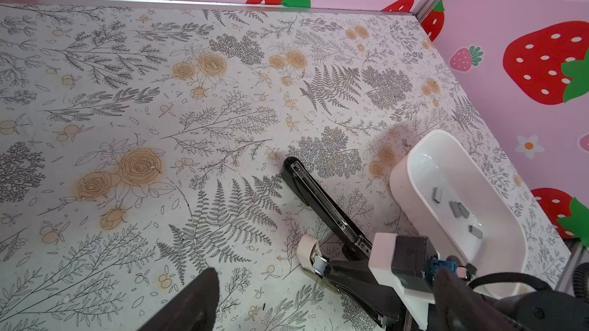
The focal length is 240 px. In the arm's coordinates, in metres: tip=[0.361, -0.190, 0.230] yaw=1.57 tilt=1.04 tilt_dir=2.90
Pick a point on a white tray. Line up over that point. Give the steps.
White tray: at (402, 175)
Where the gripper would land: (253, 288)
Gap right in the picture ≈ 0.198 m
Gap up in the picture ≈ 0.141 m
Picture right, in the arm's axes = (cos(yaw), sin(yaw)) = (cos(1.57), sin(1.57)) = (0.001, 1.000)
Picture up, in the arm's axes = (-sin(yaw), cos(yaw)) = (-1.000, 0.001)
Move = gap right × picture right + gap up × picture up = 0.198 × (0.001, 1.000) + 0.141 × (-1.000, 0.001) = (-0.141, 0.198) m
Target = tip + move = (0.361, -0.190) + (-0.141, 0.198) = (0.220, 0.008) m
Length of the move = √((-0.141)² + 0.198²) = 0.243 m
Lined up to begin with (within 0.02 m)? 0.243 ≥ 0.02, so no
